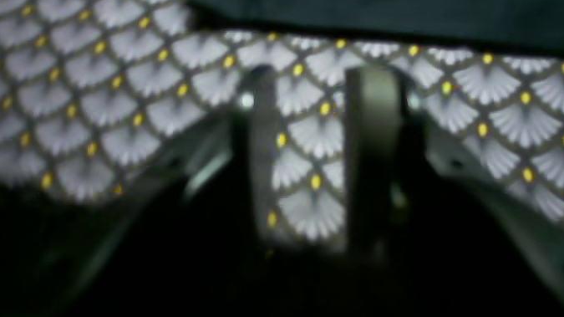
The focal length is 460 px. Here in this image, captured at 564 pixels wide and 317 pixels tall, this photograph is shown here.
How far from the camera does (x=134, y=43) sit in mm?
265

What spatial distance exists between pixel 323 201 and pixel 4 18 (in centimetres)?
22.8

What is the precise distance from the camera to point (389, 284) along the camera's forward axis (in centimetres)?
21.0

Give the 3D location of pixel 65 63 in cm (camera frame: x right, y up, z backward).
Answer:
(-12.4, 5.5, -26.7)

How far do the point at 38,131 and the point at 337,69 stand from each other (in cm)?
16.5

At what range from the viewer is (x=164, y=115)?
246 mm

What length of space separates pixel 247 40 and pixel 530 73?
15.1 cm

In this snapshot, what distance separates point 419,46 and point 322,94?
58 millimetres

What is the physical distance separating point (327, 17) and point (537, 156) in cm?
13.0

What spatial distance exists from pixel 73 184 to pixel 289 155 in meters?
0.11

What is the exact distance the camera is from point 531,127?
8.28 inches

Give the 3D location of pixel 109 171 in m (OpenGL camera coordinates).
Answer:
(-0.087, -0.006, -0.240)

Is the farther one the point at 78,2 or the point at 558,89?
the point at 78,2

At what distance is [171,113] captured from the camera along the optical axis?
24.6 centimetres

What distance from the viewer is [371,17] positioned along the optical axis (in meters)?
0.24

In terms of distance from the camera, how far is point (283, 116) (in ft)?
0.77

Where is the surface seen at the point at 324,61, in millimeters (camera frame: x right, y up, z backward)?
(23, 52, -240)

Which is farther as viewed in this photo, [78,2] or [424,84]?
[78,2]

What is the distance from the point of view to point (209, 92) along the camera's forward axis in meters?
0.25

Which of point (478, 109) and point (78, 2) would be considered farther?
point (78, 2)

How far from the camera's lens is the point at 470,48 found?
0.23 m
